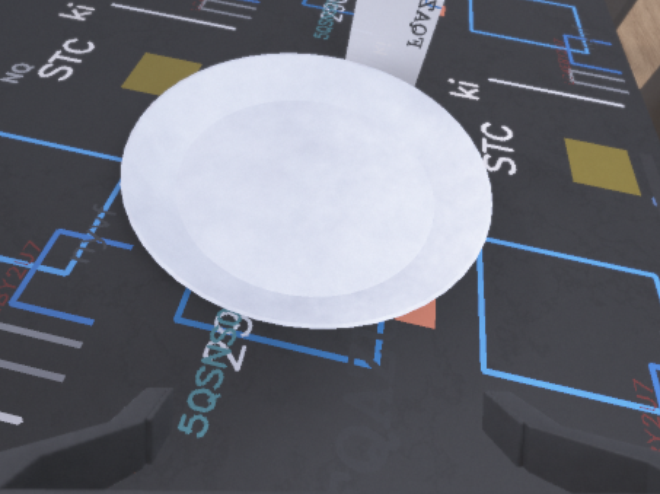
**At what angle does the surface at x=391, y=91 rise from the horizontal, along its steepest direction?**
40°.

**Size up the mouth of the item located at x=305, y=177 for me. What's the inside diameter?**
25.8 cm.

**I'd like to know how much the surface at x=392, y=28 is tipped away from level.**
90°.

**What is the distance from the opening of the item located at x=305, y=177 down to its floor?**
2.5 cm.

